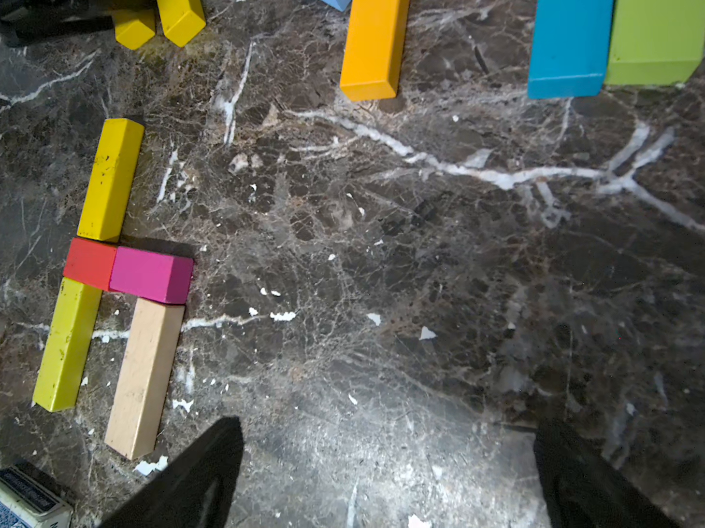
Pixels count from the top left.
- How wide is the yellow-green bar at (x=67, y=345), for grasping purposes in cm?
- 3.2 centimetres
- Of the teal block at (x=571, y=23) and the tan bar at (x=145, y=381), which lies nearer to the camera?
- The teal block
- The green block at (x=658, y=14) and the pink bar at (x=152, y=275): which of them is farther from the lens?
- The pink bar
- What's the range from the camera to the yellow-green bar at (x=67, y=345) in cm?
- 24.1 centimetres
